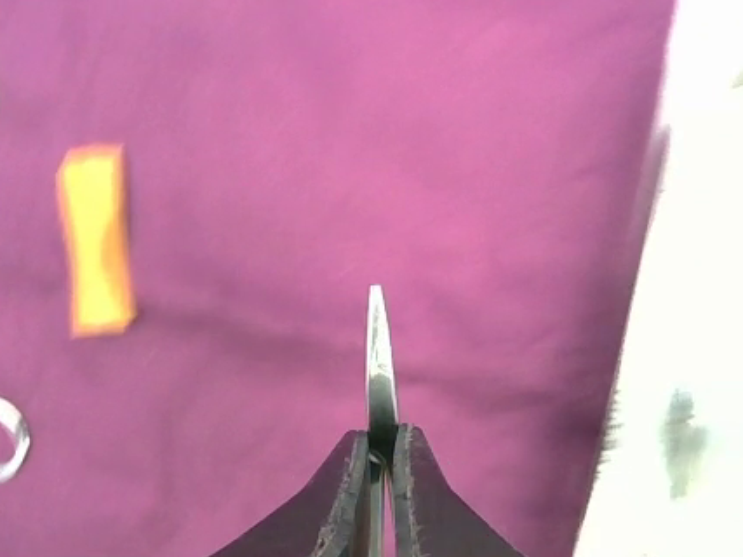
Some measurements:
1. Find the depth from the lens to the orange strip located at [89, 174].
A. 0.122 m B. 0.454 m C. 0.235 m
C.
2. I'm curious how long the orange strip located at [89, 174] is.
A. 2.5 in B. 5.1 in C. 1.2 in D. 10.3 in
A.
